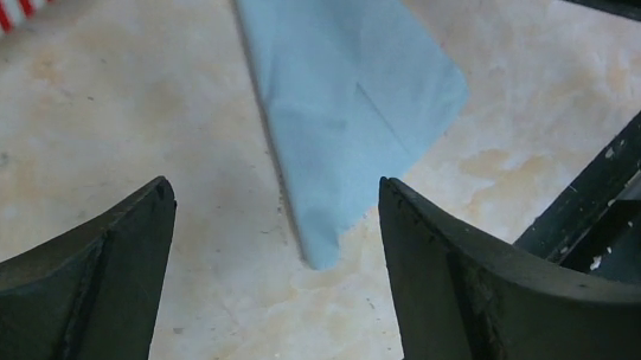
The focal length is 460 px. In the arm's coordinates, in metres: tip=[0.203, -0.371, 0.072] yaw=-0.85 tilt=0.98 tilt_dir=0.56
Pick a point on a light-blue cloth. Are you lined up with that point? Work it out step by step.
Light-blue cloth: at (358, 89)
Going straight down, the gripper lands at: (247, 185)
Offset right in the image ≈ 0.053 m
Offset up in the image ≈ 0.045 m
Image right, in the arm's axes = (cos(yaw), sin(yaw)) = (cos(-0.85), sin(-0.85)) = (0.660, -0.751)
Image up, in the arm's axes = (-sin(yaw), cos(yaw)) = (0.751, 0.660)
Move = offset right * image right + offset up * image up = 0.053 * (0.660, -0.751) + 0.045 * (0.751, 0.660) = (0.069, -0.010) m
Target = tip + move = (0.203, -0.371) + (0.069, -0.010) = (0.272, -0.381) m
Distance to move = sqrt(0.069^2 + (-0.010)^2) = 0.070 m
Lined up (within 0.02 m)? 0.070 >= 0.02, so no
